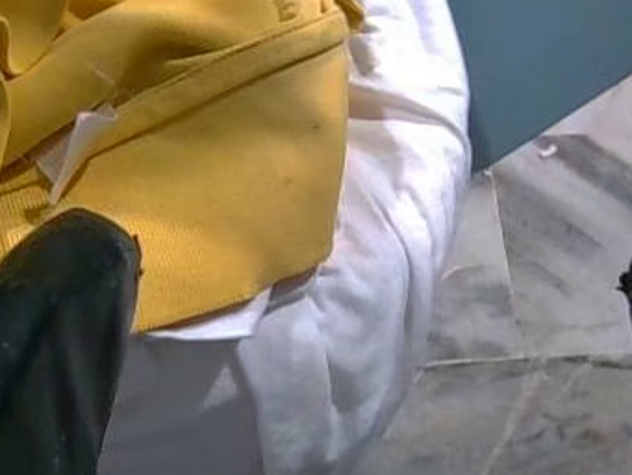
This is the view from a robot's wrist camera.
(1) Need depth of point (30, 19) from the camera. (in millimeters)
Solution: That's 217 mm.
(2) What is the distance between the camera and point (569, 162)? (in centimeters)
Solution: Looks like 117.7 cm.
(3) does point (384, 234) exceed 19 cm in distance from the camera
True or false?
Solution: True
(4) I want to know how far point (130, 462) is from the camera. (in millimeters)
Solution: Estimated at 259 mm.
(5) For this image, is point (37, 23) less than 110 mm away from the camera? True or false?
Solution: False
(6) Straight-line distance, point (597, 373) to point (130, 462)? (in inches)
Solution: My estimate is 36.0 in.
